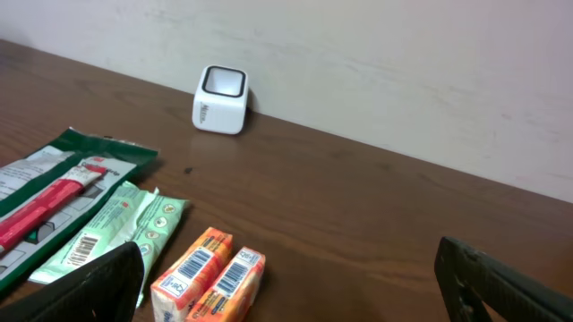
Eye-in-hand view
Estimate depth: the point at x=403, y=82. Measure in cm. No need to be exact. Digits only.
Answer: 54
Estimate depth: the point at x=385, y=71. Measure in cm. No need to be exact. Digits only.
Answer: 54
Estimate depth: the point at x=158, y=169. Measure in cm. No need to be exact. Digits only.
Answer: 39
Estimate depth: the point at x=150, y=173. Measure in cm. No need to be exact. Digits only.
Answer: 38
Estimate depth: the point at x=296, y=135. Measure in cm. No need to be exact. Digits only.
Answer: 58
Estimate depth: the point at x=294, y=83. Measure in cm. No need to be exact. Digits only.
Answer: 59
